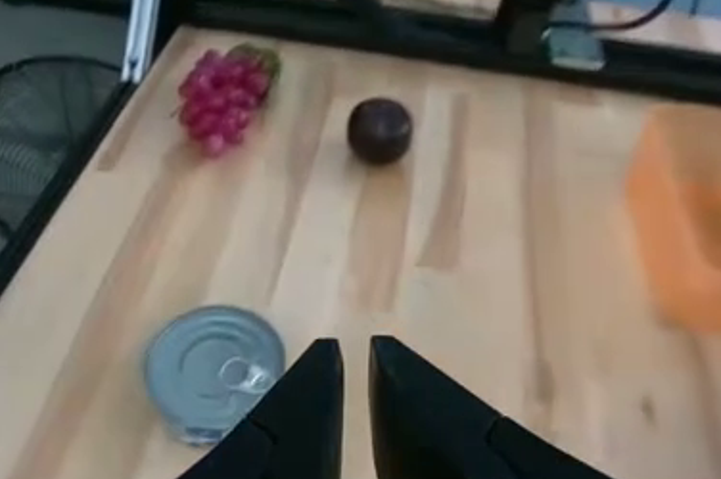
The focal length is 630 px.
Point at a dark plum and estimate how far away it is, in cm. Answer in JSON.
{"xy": [378, 131], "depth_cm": 51.1}
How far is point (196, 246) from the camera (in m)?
0.476
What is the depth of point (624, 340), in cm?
43.8
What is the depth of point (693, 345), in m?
0.436
